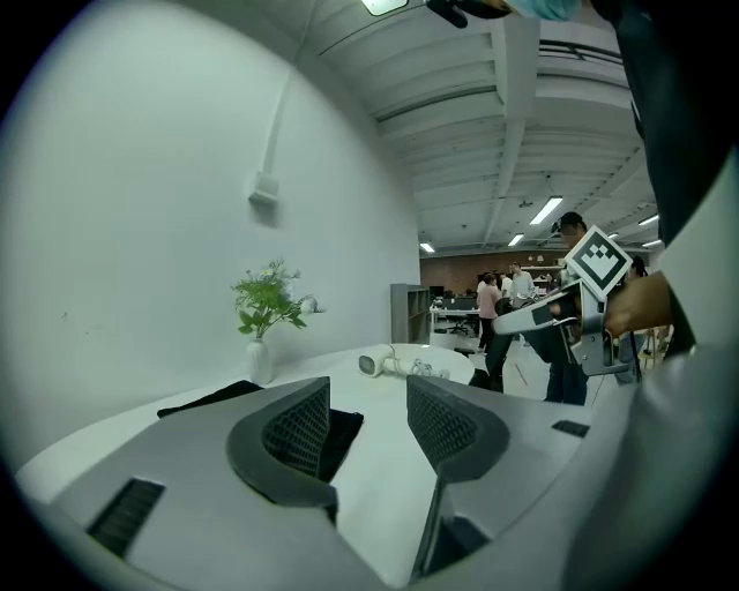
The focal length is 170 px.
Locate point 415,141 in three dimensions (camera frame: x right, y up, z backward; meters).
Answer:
(0.527, 1.753, -1.585)

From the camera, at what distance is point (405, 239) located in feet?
5.84

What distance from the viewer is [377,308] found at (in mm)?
1174

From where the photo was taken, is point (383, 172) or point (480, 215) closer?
point (383, 172)

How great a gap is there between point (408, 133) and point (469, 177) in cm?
141.8

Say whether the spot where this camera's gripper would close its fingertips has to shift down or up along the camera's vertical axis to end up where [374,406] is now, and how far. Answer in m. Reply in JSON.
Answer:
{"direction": "down", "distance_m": 0.190}

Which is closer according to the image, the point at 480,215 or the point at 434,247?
the point at 480,215

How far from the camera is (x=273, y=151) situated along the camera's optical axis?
0.50m

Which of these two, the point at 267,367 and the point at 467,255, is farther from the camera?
the point at 467,255

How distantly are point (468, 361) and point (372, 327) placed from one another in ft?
2.19

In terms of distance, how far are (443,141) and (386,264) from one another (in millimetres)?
1724

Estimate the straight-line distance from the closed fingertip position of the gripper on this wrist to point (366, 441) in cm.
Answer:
23.2

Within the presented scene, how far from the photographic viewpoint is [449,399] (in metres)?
0.07

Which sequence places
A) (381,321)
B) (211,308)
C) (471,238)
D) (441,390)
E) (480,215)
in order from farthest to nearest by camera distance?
(471,238) > (480,215) > (381,321) > (211,308) > (441,390)

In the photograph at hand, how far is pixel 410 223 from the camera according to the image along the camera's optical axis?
197.9 centimetres

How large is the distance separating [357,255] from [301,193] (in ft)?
1.49

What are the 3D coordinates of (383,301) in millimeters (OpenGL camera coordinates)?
(110, -56, -1278)

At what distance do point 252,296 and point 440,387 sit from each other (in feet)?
1.28

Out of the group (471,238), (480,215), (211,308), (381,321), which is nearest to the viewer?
(211,308)

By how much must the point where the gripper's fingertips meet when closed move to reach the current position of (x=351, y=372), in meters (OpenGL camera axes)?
(-0.061, -0.186, -0.397)

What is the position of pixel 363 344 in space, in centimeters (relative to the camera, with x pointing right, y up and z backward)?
(-3.5, -29.8, -101.0)

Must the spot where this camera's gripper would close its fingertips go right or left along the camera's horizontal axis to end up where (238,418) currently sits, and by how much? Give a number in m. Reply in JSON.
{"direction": "left", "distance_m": 0.055}

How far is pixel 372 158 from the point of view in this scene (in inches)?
46.71

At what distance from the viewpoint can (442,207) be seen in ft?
10.06

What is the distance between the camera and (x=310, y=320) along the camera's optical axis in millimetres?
679

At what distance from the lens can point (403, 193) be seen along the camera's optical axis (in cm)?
181.6

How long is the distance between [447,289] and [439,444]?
5.13 metres
